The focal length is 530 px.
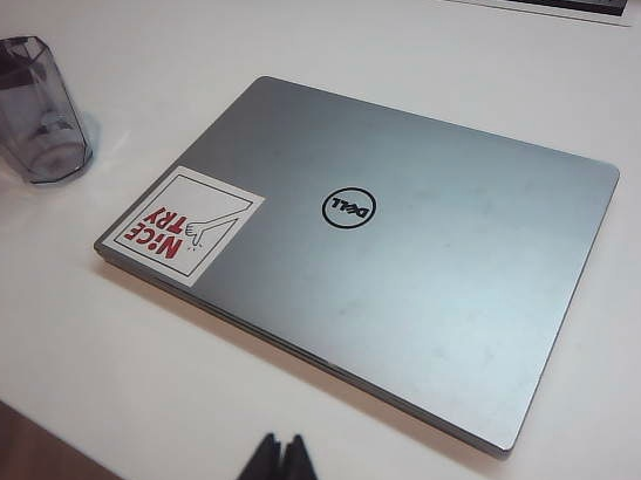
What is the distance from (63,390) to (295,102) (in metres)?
0.29

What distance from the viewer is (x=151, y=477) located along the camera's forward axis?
0.31 metres

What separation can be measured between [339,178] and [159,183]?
14.9 centimetres

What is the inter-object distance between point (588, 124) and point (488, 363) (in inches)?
9.70

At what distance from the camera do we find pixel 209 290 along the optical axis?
0.37 meters

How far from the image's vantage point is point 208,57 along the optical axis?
0.59m

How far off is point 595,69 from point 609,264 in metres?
0.22

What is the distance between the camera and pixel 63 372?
1.206 feet

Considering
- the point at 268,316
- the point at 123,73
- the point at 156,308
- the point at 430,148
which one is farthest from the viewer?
the point at 123,73

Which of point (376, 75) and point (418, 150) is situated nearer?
point (418, 150)

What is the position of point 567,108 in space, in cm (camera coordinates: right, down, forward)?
(21.1, -11.2, 45.4)

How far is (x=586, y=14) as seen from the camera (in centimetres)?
53.3

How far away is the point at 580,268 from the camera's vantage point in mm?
335

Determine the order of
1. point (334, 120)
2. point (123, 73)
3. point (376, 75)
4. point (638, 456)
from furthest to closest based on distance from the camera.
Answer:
1. point (123, 73)
2. point (376, 75)
3. point (334, 120)
4. point (638, 456)

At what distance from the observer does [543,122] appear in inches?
17.64

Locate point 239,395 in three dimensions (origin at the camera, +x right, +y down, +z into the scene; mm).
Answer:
(-51, 98, 338)

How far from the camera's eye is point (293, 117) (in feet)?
1.54

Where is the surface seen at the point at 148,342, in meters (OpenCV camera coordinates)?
(-0.119, 0.071, 0.372)

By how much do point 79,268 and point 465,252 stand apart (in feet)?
0.97

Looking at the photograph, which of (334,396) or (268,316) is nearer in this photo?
(334,396)

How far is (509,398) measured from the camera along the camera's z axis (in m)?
0.29

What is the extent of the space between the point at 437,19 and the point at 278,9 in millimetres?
187

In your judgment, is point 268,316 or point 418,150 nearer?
point 268,316
